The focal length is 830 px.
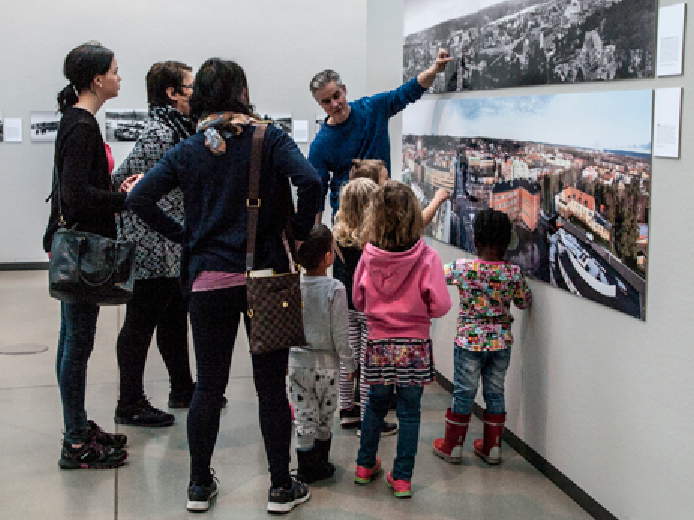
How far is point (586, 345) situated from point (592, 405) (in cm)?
26

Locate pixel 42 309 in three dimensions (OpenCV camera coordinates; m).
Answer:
(-3.06, 0.50, 8.41)

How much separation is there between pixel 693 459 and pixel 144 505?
242cm

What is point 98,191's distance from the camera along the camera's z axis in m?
3.99

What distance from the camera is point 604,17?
3.38 metres

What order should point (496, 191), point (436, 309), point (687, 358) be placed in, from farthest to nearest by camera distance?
1. point (496, 191)
2. point (436, 309)
3. point (687, 358)

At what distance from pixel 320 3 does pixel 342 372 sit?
7.87 m

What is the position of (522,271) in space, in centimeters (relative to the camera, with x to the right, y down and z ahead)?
(90, 6, 424)

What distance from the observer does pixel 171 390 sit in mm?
5317

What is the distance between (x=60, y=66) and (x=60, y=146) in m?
7.18

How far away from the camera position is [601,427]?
3.56 metres

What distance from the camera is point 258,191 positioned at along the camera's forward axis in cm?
343

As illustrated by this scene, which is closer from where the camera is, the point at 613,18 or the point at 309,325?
the point at 613,18

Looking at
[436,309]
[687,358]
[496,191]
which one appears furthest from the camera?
[496,191]

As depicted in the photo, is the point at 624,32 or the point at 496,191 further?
the point at 496,191

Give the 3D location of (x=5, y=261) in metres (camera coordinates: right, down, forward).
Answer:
(-4.38, 0.02, 10.73)

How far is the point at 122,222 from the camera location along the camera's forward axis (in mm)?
4781

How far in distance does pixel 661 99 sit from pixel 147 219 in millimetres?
2149

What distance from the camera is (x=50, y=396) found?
5578 millimetres

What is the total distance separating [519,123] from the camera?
13.8 feet

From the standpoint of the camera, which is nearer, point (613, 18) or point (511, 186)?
point (613, 18)

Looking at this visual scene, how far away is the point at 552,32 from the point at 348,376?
1885mm

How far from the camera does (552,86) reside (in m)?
3.90
